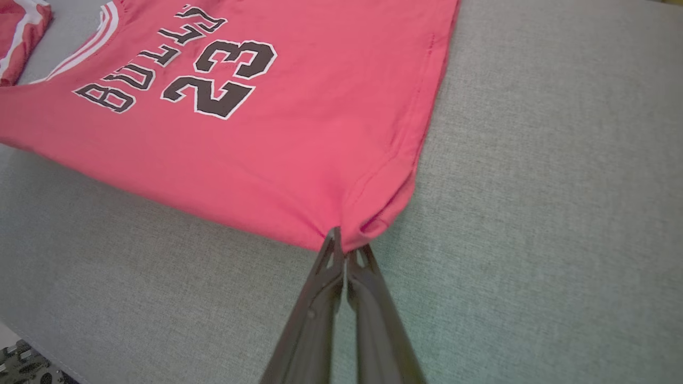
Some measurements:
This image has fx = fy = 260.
the spot at [524, 310] range from camera	146 mm
the spot at [509, 174] distance from lens	171 mm
the spot at [404, 157] distance from lens	173 mm
the spot at [96, 15] camera range	330 mm
true distance the spot at [524, 310] to the spot at [96, 15]	570 mm
distance camera to the spot at [533, 364]	138 mm
